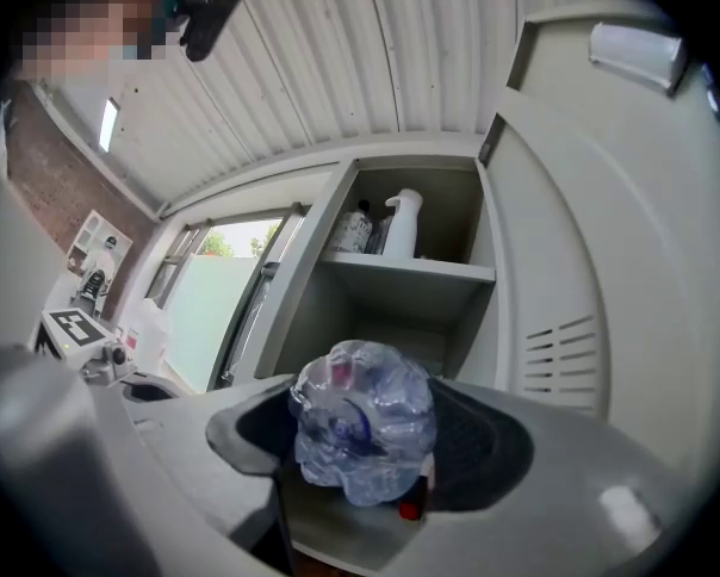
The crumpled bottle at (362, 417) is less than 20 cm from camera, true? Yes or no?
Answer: yes
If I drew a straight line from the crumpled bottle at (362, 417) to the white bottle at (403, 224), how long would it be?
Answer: roughly 31.1 cm
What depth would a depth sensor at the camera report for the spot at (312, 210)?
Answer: roughly 27.9 cm
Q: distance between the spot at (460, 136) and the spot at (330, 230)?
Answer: roughly 129.0 cm
